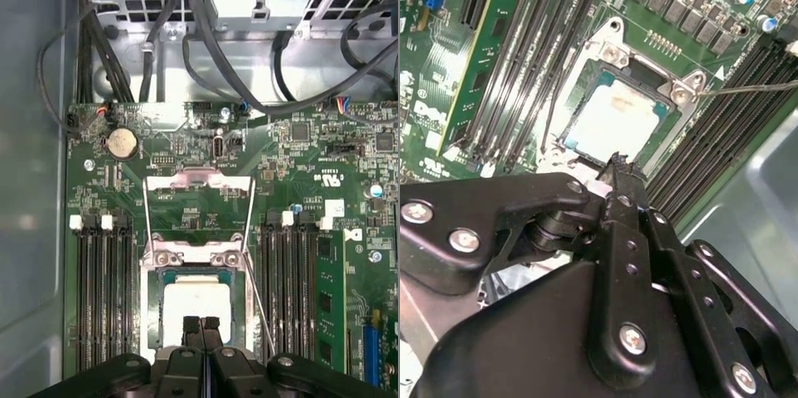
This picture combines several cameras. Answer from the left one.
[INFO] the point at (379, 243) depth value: 22.7 centimetres.
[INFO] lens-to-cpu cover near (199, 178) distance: 22.5 centimetres.
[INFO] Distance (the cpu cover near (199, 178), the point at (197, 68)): 8.6 centimetres.
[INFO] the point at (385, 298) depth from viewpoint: 22.5 centimetres.
